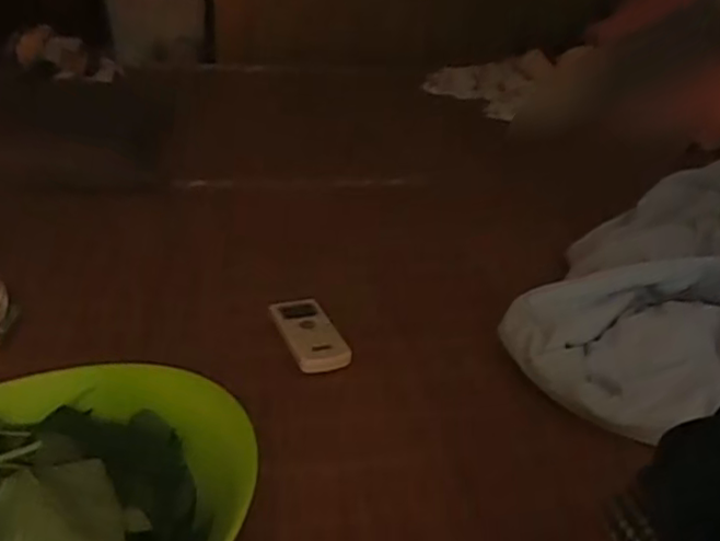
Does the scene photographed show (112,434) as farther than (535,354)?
No

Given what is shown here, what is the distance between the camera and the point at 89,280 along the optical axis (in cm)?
119.3

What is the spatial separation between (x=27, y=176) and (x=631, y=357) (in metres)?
0.960

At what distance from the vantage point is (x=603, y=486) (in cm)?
60.5

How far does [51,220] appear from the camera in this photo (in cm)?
113.8

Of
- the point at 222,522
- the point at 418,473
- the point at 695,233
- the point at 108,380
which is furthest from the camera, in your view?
the point at 695,233

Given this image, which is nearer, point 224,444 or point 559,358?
point 224,444

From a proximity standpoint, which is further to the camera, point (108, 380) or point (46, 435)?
point (108, 380)

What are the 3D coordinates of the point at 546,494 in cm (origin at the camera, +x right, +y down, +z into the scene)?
(16.2, 19.5, 60.8)

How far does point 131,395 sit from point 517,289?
1.109m

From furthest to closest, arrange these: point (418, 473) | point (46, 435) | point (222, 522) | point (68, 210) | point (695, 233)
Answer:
point (68, 210), point (695, 233), point (418, 473), point (46, 435), point (222, 522)

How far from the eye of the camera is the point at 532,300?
744 millimetres

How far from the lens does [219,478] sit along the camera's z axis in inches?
18.79

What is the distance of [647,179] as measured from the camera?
1547 mm

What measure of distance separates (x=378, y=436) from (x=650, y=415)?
10.05 inches

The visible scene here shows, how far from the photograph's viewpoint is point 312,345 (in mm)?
757

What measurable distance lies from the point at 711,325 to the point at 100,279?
0.927 metres

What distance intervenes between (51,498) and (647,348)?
555mm

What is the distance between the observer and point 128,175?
3.774 ft

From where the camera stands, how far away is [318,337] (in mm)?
763

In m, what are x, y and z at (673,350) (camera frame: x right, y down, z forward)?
(0.312, 0.080, 0.695)

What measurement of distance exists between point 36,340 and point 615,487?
0.590 metres

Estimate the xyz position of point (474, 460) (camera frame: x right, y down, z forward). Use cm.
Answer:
(10.2, 17.0, 62.6)
